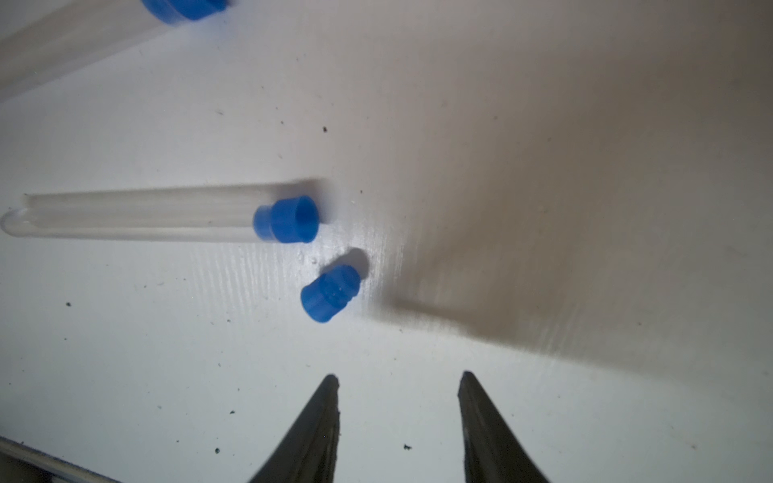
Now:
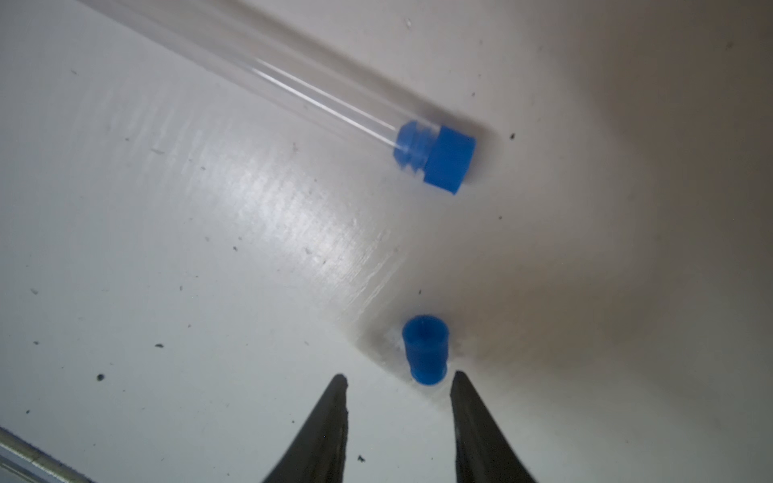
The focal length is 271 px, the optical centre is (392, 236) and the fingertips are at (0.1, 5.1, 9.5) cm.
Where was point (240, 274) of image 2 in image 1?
[242, 336]
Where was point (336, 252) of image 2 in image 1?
[280, 289]
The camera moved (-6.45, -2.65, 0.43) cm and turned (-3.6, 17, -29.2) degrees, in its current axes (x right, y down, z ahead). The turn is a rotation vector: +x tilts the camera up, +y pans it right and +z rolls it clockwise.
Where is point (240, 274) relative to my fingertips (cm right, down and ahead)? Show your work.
In image 1: (242, 336)
Lens distortion: small
Corrected for the turn = (242, 336) rotated by (3.6, -17, 29.2) degrees = (80, 211)
Shift in x = 80 − 240 = -160 px
Pixels from centre = 80 − 392 = -312 px
Depth = (focal length × move right − pixels from centre × move ahead) ÷ shift = (271 × (-6.45) − (-312) × 0.43) ÷ (-160) = (-1747.95 − (-134.16)) ÷ (-160) = -1613.79 ÷ (-160) = 10.1 cm
Right of the camera = (x − centre x) × depth ÷ focal length = (240 − 392) × 10.1 ÷ 271 = -5.7 cm
Down from the camera = (y − centre y) × depth ÷ focal length = (274 − 236) × 10.1 ÷ 271 = 1.4 cm
From the fingertips = (right, down, depth) − fingertips = (-5.7, 1.4, 10.1) − (0.1, 5.1, 9.5) = (-5.8, -3.7, 0.6) cm
Between the fingers? no
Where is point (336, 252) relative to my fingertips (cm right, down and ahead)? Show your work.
In image 1: (280, 289)
Lens distortion: small
Corrected for the turn = (280, 289) rotated by (3.6, -17, 29.2) degrees = (163, 185)
Shift in x = 163 − 336 = -173 px
Pixels from centre = 163 − 392 = -229 px
Depth = (focal length × move right − pixels from centre × move ahead) ÷ shift = (271 × (-6.45) − (-229) × 0.43) ÷ (-173) = (-1747.95 − (-98.47)) ÷ (-173) = -1649.48 ÷ (-173) = 9.5 cm
Right of the camera = (x − centre x) × depth ÷ focal length = (336 − 392) × 9.5 ÷ 271 = -2.0 cm
Down from the camera = (y − centre y) × depth ÷ focal length = (252 − 236) × 9.5 ÷ 271 = 0.6 cm
From the fingertips = (right, down, depth) − fingertips = (-2.0, 0.6, 9.5) − (0.1, 5.1, 9.5) = (-2.1, -4.5, 0.0) cm
Between the fingers? no
